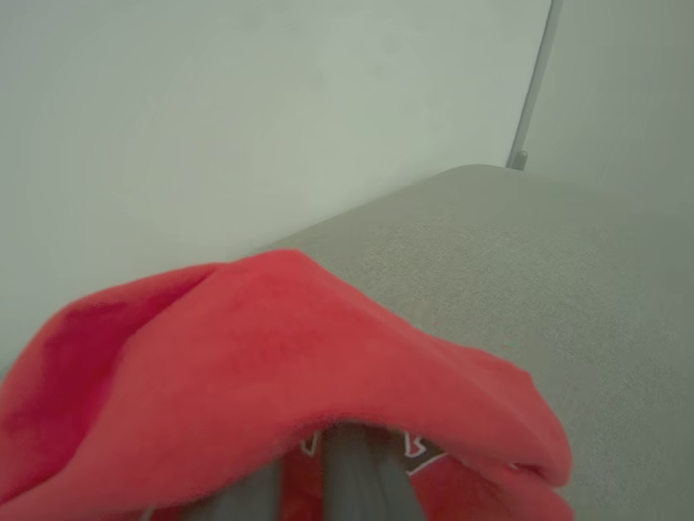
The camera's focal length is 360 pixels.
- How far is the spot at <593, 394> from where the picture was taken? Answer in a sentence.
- The spot at <593, 394> sits about 26.8 cm away.
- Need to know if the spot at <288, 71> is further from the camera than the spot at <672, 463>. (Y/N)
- Y.
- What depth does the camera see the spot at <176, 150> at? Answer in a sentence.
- I'd say 38.8 cm.
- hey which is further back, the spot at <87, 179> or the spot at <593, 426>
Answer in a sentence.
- The spot at <87, 179> is deeper.
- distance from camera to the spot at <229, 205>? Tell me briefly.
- Close to 45.7 cm.
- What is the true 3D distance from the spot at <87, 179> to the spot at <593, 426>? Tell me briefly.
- ~48.6 cm
